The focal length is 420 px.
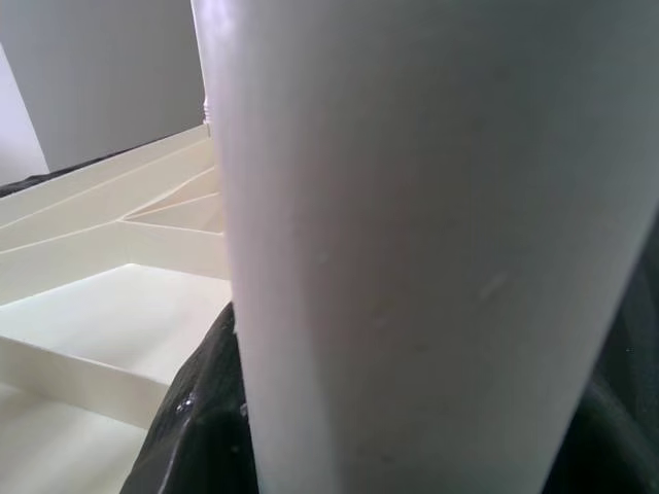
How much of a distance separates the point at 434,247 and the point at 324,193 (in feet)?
0.04

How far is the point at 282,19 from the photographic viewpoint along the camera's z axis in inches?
1.58

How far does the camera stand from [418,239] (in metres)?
0.05

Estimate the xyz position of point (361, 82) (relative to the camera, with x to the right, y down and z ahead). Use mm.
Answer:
(3, -15, 41)

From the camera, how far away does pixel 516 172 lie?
1.71 inches

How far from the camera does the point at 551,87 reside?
4.1cm

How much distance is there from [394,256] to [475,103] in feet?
0.06

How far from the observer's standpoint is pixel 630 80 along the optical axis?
4.2 centimetres

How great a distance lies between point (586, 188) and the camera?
4.5 centimetres

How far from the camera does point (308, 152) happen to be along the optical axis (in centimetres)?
4.5

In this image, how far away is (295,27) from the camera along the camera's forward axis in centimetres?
4.0

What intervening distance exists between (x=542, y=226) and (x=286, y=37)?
0.03m

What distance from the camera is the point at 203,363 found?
6.4 centimetres

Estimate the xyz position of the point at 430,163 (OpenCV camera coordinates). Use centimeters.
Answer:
(1.0, -0.8, 4.3)

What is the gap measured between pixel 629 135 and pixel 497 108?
0.02 metres

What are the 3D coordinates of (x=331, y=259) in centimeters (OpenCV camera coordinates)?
(0.0, 0.2, 4.8)
